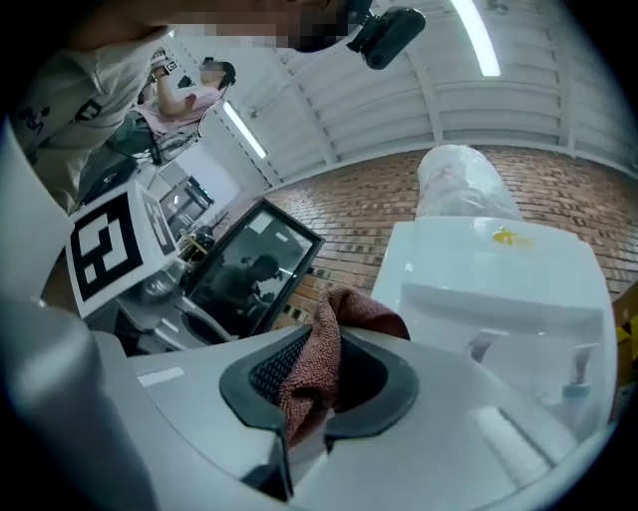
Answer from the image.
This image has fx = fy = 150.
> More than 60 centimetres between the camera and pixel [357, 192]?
yep
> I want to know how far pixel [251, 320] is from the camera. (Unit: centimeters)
51.9
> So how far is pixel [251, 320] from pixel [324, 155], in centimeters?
240.0
